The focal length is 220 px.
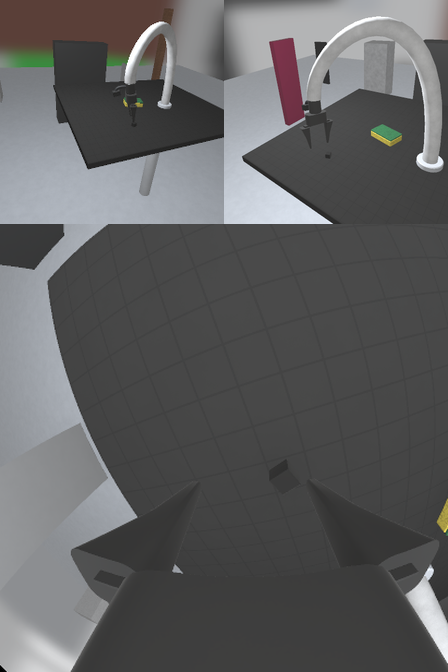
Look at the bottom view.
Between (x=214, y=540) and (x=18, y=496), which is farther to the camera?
(x=18, y=496)

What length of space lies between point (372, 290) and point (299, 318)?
7.1 cm

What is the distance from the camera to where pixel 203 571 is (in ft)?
0.97

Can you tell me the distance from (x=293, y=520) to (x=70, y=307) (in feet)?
1.12

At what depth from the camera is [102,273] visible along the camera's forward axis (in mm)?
142

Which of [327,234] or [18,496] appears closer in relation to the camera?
[327,234]

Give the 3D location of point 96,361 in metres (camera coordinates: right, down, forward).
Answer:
(-0.133, -0.082, 0.184)

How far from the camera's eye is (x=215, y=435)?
0.19 m

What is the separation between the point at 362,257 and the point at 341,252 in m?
0.02

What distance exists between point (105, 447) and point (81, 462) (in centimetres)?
129.2

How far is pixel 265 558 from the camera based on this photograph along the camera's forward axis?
25.6 cm

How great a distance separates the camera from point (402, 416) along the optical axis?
14.9cm

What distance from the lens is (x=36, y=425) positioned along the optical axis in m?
1.43

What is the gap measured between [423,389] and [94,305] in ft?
1.09

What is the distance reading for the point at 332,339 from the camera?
5.38 inches

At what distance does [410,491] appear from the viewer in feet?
0.59

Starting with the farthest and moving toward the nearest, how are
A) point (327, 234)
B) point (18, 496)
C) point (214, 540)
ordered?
point (18, 496) > point (214, 540) > point (327, 234)

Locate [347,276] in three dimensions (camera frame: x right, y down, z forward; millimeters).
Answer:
(95, -131, 110)

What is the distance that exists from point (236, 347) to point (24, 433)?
8.062 ft

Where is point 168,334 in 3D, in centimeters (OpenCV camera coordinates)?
(-4.9, -9.3, 16.0)

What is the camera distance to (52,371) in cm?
116.4

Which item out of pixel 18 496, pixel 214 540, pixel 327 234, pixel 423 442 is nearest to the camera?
pixel 327 234
